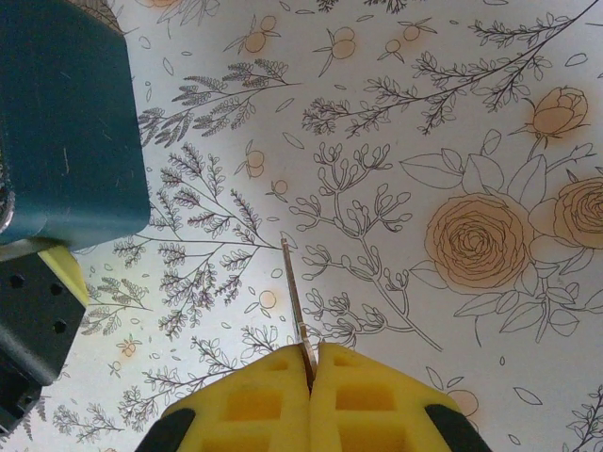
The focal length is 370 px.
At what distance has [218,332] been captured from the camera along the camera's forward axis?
189 millimetres

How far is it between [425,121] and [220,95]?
105 millimetres

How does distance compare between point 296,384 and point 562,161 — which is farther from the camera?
point 562,161

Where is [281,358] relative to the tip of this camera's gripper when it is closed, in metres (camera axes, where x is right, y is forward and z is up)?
(-0.006, -0.010, 0.006)

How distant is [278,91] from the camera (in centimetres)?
18.1

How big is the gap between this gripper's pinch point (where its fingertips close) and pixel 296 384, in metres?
0.023

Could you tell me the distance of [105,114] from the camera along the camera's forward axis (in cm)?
19.0

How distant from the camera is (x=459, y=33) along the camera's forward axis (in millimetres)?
151

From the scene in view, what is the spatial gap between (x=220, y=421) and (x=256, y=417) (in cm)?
1.4

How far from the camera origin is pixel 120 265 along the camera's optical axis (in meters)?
0.215

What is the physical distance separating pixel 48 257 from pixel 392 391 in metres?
0.172

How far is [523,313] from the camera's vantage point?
14.0 cm

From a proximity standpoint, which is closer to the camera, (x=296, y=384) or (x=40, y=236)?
(x=296, y=384)

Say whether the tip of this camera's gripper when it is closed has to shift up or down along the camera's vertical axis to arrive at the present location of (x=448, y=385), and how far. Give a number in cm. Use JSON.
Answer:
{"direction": "down", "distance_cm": 2.9}

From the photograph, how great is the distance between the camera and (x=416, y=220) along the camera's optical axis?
155mm

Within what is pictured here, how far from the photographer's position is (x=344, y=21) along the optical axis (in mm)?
170

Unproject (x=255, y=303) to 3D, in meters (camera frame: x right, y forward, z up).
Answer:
(-0.024, 0.182, -0.039)

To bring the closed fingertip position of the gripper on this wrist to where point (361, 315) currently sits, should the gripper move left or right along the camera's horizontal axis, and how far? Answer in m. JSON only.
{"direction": "right", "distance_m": 0.024}

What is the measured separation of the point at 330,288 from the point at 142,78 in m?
0.163

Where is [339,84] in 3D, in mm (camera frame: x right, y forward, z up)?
(16, 169, 65)

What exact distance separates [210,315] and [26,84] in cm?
13.1

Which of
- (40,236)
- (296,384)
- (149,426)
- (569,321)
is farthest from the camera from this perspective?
(149,426)

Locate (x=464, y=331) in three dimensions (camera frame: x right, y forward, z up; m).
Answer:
(0.065, 0.147, -0.043)

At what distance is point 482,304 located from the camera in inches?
5.70

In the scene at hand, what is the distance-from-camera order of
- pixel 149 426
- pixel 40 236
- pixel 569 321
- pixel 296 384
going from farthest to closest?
pixel 149 426
pixel 40 236
pixel 569 321
pixel 296 384

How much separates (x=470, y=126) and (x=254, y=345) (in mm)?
139
